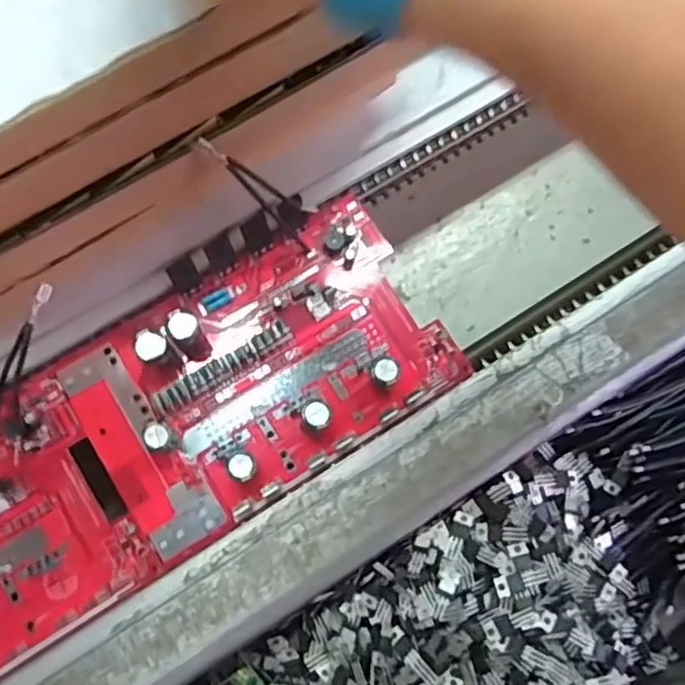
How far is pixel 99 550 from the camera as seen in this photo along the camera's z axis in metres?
0.334

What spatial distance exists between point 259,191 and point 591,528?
0.260 metres

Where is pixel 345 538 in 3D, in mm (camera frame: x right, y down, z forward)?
(1, 102, 332)

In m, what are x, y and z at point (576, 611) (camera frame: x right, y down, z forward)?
(0.127, 0.147, 0.350)

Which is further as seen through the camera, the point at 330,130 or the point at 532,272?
the point at 532,272

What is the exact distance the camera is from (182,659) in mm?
313

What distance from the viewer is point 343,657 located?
34.5cm

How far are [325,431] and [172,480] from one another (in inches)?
3.43

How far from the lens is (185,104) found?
27.8cm

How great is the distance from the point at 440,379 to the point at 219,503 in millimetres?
140

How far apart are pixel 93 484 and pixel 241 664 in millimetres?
131

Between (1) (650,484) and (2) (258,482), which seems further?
(1) (650,484)

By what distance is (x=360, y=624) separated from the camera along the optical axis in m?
0.349

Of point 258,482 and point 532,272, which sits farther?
point 532,272

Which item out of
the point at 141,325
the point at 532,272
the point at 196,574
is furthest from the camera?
the point at 532,272

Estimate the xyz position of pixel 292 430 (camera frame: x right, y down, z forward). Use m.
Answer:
(-0.028, 0.049, 0.356)

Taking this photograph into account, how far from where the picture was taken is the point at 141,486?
1.126 feet

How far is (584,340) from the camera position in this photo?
36.4cm

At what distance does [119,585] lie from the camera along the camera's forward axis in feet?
1.085

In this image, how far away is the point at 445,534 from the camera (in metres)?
0.356

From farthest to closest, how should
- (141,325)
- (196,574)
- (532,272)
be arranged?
(532,272), (141,325), (196,574)

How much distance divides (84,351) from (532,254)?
1.077ft

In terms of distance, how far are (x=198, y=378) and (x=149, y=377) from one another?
2.8 cm
